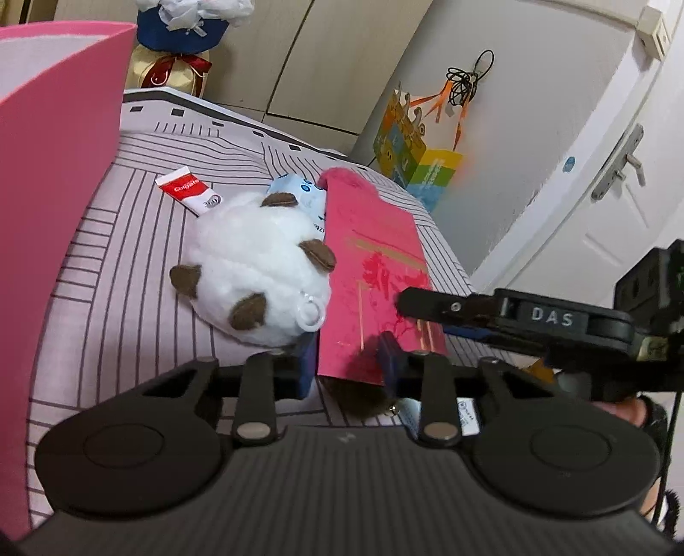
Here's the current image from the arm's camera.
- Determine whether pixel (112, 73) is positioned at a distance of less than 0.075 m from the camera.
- No.
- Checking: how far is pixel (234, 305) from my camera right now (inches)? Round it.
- 5 in.
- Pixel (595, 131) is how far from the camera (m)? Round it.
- 0.43 m.
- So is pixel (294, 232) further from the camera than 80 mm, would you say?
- Yes.
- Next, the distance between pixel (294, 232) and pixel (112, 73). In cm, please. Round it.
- 16 cm.
